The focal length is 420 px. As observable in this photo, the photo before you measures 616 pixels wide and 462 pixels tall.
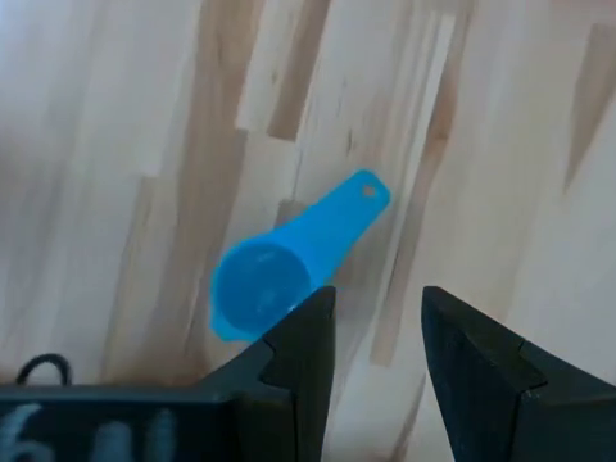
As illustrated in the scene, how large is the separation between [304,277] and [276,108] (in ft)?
0.398

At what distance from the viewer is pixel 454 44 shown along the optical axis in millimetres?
283

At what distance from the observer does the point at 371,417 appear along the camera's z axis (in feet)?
0.971

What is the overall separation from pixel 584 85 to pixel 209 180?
273mm

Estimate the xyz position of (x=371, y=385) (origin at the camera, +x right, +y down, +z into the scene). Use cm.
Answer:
(4.6, 11.2, 29.5)

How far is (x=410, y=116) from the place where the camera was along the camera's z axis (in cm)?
28.7

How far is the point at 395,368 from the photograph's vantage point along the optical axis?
293 mm

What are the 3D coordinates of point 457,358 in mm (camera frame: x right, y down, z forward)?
(29, 25, 78)

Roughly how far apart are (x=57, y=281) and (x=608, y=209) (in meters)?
0.399

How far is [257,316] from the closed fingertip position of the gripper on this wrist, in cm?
17.5

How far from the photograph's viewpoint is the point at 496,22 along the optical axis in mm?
280

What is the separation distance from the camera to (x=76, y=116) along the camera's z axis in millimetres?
309

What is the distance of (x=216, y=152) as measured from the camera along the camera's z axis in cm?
30.1

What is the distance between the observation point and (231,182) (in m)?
0.301

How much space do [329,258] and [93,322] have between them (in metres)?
0.182

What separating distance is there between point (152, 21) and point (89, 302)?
20.5cm

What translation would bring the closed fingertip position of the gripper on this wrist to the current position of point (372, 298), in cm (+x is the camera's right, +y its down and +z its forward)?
(2.6, 2.8, 18.6)

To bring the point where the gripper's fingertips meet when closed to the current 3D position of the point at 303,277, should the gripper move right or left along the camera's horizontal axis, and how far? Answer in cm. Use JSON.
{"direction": "left", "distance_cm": 2.3}

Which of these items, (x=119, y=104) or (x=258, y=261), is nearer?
(x=258, y=261)

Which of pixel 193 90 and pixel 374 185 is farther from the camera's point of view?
pixel 193 90

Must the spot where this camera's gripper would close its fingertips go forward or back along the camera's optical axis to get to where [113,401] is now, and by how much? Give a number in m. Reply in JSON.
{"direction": "back", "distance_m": 0.072}

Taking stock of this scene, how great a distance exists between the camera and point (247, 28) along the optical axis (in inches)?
11.67

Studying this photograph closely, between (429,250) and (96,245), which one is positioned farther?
(96,245)

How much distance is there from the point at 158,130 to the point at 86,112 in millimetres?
53

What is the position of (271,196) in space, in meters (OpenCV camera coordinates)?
(-0.025, -0.024, 0.298)
